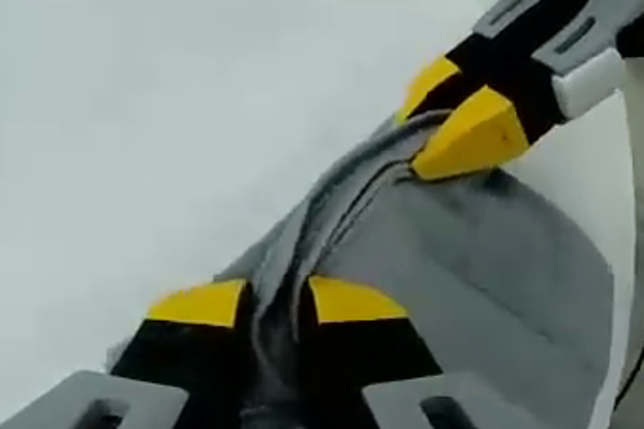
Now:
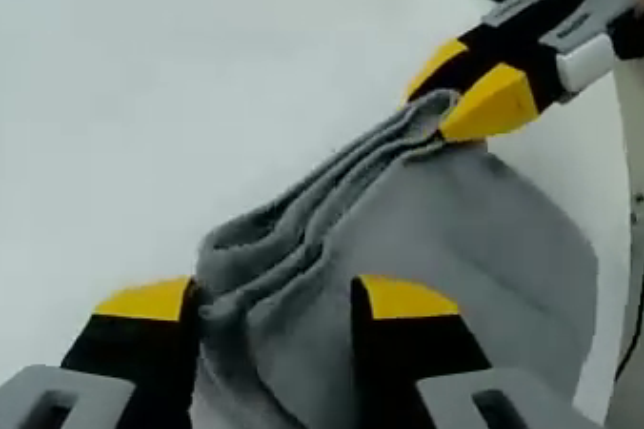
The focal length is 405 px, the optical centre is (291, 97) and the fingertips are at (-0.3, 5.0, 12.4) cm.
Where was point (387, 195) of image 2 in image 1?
[381, 215]
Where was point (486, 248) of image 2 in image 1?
[490, 273]
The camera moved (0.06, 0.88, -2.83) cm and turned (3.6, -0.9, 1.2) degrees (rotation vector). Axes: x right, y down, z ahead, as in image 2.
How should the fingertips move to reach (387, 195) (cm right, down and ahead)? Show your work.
In image 1: (381, 215)
Lens distortion: small
Without the rotation = (381, 215) rotated by (-3.6, 0.9, -1.2) degrees = (392, 242)
Disparity in y = 242 - 195 = 47 px
Pixels from centre = 242 - 97 = 145 px
Depth = (focal length · move down - pixels from centre · move ahead) / disparity = (405 · 0.88 - 145 · (-2.83)) / 47 = (356.4 - (-410.35)) / 47 = 766.75 / 47 = 16.3 cm
Right of the camera ≈ 4.0 cm
Down from the camera ≈ 4.1 cm
Offset = (right, down, depth) - fingertips = (4.0, 4.1, 16.3) - (-0.3, 5.0, 12.4) = (4.3, -0.9, 3.9) cm
If I closed now, would that point be between the fingertips? no
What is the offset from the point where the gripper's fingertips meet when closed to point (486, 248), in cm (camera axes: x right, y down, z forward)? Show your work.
In image 1: (490, 273)
Lens distortion: too large to triangulate
Depth ≈ 15.4 cm
Right of the camera ≈ 8.6 cm
Down from the camera ≈ 6.7 cm
Offset = (right, down, depth) - fingertips = (8.6, 6.7, 15.4) - (-0.3, 5.0, 12.4) = (8.9, 1.7, 3.0) cm
If I closed now, would that point be between the fingertips? no
